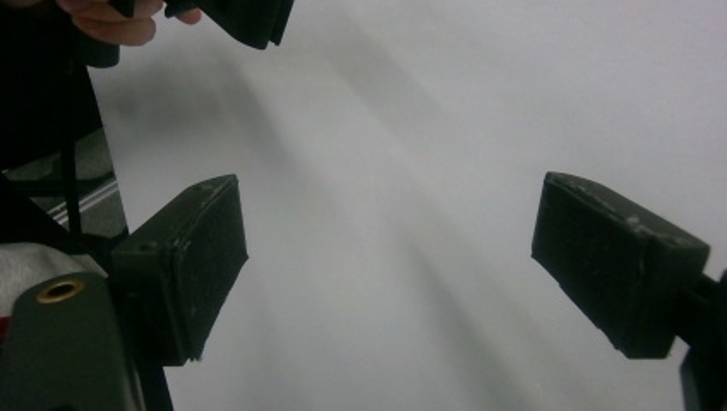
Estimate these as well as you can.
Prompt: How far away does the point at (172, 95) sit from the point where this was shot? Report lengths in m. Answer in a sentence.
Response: The z-distance from the camera to the point at (172, 95) is 0.291 m.

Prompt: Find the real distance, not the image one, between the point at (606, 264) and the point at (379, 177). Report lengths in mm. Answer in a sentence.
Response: The point at (379, 177) lies at a distance from the point at (606, 264) of about 138 mm.

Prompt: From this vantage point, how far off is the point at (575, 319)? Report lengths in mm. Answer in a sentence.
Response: The point at (575, 319) is at a depth of 146 mm.

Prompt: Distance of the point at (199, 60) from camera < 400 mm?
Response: yes

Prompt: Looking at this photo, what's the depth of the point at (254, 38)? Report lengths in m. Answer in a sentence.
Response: Looking through the camera, the point at (254, 38) is about 0.146 m away.

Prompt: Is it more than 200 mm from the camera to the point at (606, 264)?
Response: no

